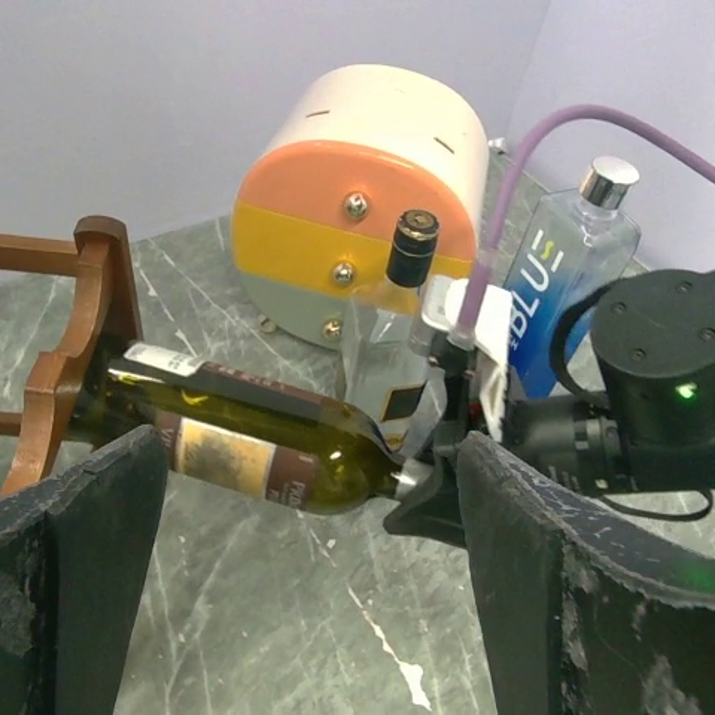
Should the gripper translate right or left in the image frame to decrease separation from the blue bottle at pixel (581, 239)?
Right
Is the straight-line separation between the wine bottle at pixel (261, 438) and the gripper's fingertips more than 500 millimeters? Write 1 for yes and 0 for no.
0
To reach the blue bottle at pixel (581, 239), which way would the black cap at pixel (414, 242) need to slide across the image, right or left?
Right
Which direction in the image, down or up, should the black cap at pixel (414, 242) be moved toward the wine bottle at pixel (261, 438)?
Down
To get the wine bottle at pixel (261, 438) to the blue bottle at pixel (581, 239), which way does it have to go in the frame: down or up?
Up
